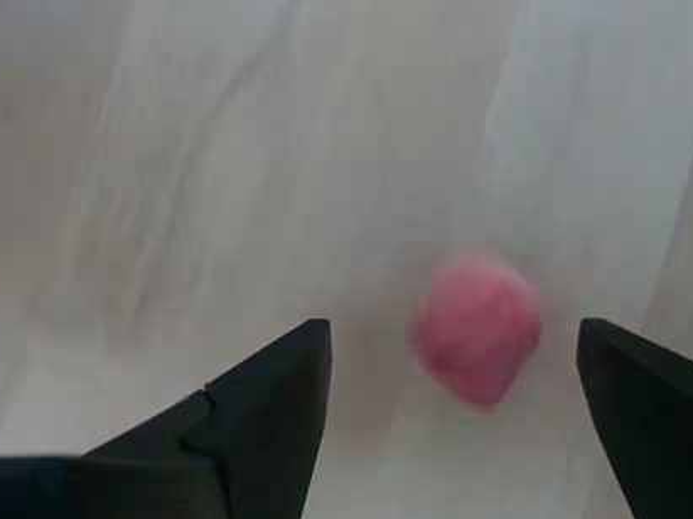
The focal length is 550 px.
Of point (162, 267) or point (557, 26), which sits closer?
point (557, 26)

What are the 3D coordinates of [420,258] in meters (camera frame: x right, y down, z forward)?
(0.018, 0.000, 0.127)

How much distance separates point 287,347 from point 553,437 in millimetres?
67

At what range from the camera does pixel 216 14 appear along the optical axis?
0.142m

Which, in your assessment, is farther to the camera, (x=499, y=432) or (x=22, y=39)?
(x=22, y=39)

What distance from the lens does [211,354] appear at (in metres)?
0.138

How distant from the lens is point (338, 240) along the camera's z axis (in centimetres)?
13.2

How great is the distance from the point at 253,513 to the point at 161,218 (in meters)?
0.091

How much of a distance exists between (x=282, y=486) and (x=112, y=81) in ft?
0.381

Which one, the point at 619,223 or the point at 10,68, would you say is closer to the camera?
the point at 619,223

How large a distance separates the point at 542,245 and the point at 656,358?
4.6 centimetres

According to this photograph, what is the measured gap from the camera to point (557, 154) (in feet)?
0.397

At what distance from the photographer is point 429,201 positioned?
0.127 metres

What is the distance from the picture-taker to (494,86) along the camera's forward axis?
12.5 centimetres

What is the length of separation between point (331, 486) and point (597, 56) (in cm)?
11.8

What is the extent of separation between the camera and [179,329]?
0.141 metres

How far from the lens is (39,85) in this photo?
6.03 inches

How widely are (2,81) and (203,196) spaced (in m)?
0.066

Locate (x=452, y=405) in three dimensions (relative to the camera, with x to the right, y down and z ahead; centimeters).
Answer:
(2.5, 3.4, 12.4)

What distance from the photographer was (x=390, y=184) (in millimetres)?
130

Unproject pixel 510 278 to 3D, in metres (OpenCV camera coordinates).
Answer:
(0.036, 0.004, 0.117)
